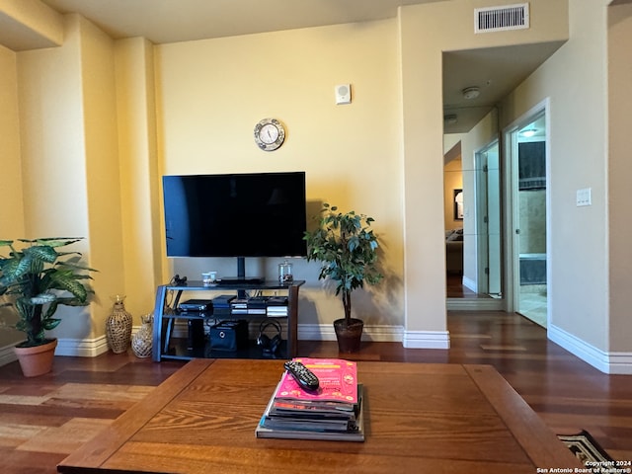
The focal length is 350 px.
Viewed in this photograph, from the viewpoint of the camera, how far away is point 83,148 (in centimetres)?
280

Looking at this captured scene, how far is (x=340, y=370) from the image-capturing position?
113 centimetres

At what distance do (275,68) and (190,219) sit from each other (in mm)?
1514

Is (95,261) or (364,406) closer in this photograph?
(364,406)

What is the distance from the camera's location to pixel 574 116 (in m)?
2.56

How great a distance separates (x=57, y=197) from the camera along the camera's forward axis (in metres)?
2.85

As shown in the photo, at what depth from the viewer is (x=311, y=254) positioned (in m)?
2.69

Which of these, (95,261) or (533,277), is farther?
(533,277)

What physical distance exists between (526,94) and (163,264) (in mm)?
3796

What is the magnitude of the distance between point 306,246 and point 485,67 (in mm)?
2214

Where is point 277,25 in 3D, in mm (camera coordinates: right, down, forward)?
(-322, -1794, 2947)

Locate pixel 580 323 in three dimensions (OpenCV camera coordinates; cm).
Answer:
(194, 63, 255)

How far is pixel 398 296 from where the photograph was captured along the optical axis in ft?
9.83

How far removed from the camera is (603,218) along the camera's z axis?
2264 mm

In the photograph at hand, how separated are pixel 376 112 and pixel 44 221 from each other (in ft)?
9.53

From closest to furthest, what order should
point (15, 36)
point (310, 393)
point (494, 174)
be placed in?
point (310, 393), point (15, 36), point (494, 174)

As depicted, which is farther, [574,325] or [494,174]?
[494,174]

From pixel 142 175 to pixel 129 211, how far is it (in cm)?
35

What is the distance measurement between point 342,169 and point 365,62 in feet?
3.00

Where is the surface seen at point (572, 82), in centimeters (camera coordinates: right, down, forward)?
(189, -114, 257)

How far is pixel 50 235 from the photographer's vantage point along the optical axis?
2.86 m

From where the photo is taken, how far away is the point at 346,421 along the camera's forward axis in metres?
0.90

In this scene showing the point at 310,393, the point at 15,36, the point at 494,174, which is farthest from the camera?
the point at 494,174
